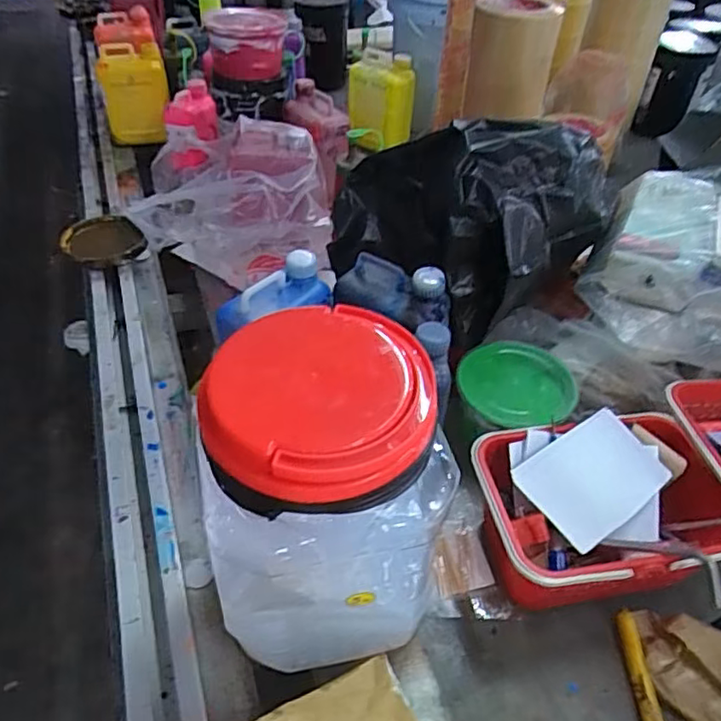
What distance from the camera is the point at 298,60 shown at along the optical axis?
1.126 metres

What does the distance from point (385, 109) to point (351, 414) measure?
0.840 m

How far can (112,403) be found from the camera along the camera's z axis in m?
0.605

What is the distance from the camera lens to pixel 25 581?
134.6cm

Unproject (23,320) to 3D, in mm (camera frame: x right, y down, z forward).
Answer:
(-1022, -123, 1833)

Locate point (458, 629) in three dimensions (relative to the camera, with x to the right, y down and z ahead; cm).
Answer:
(7.9, 21.5, 48.3)

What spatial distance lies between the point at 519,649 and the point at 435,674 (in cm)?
7.1

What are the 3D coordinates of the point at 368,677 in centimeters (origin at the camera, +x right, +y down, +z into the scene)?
(0.6, 22.1, 42.2)

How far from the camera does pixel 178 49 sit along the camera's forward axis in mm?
1057

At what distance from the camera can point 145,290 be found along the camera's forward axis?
30.76 inches

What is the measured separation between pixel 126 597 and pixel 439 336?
31.9cm

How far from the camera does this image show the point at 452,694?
44.5cm

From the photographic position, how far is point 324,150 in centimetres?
86.2

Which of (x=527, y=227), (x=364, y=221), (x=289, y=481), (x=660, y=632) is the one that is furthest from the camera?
(x=364, y=221)

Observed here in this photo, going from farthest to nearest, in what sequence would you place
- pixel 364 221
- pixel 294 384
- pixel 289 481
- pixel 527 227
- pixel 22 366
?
pixel 22 366 > pixel 364 221 > pixel 527 227 > pixel 294 384 > pixel 289 481

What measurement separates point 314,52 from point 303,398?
113.9cm

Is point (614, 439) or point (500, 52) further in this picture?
point (500, 52)

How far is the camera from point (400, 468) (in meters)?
0.324

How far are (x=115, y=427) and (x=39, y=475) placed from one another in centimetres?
112.3

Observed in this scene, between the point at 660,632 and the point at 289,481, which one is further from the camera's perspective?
the point at 660,632

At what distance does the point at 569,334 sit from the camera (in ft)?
2.107

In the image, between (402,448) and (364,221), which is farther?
(364,221)

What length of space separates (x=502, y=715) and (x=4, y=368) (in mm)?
1747
